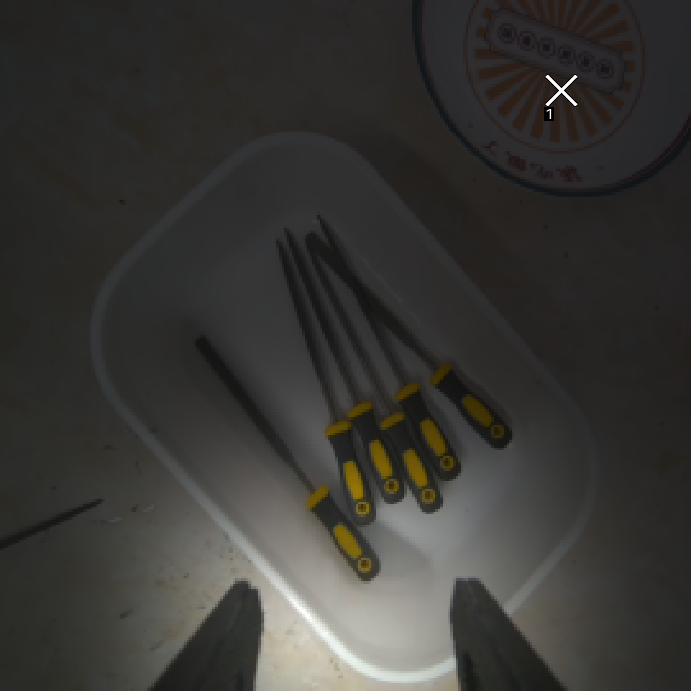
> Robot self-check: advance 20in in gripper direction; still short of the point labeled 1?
no
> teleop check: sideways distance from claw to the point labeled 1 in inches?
5.1in to the right
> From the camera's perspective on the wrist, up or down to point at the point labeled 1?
up
